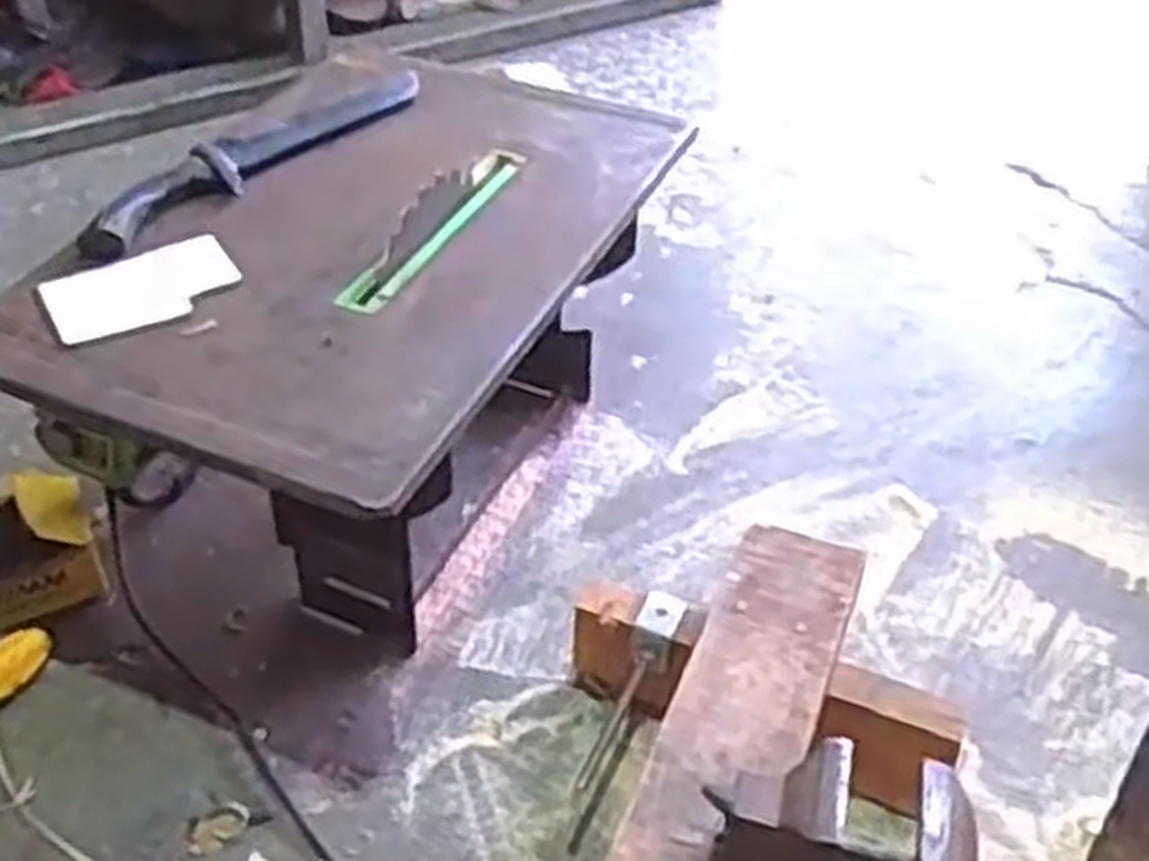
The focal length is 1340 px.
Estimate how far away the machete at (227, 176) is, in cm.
101.2
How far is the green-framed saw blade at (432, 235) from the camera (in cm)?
92.9
